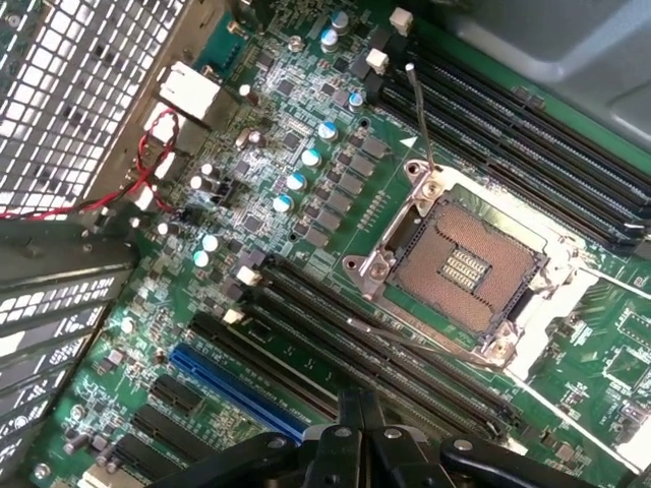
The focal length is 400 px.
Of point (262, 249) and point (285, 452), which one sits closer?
point (285, 452)

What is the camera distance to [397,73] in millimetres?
191

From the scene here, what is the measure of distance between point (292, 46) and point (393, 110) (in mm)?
60

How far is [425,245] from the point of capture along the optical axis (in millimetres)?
197

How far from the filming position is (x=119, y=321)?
21.7 cm

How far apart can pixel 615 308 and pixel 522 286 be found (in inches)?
1.85

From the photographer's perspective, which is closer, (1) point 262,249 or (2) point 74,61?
(2) point 74,61

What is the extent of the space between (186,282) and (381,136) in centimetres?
12.6

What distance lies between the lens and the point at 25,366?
0.179 m

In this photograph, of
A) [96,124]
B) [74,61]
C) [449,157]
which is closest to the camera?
[74,61]

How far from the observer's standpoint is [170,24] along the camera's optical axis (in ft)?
0.539

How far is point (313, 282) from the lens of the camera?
198mm

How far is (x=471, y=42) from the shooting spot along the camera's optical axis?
19.0 centimetres

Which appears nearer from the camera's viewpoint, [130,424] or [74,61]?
[74,61]

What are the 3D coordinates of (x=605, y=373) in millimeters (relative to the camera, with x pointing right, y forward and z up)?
(138, 194, -61)

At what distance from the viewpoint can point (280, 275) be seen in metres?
0.207

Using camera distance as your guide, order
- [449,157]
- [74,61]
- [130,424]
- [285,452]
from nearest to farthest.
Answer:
[285,452] → [74,61] → [449,157] → [130,424]

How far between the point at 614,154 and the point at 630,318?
7.9 cm

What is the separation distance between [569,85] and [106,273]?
0.760ft

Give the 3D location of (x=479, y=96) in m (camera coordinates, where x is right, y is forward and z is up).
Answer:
(0.074, 0.190, 0.073)

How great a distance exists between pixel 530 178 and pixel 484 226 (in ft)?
0.104

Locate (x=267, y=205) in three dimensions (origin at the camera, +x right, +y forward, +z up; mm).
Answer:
(-29, 205, 22)

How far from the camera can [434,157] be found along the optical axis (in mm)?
196
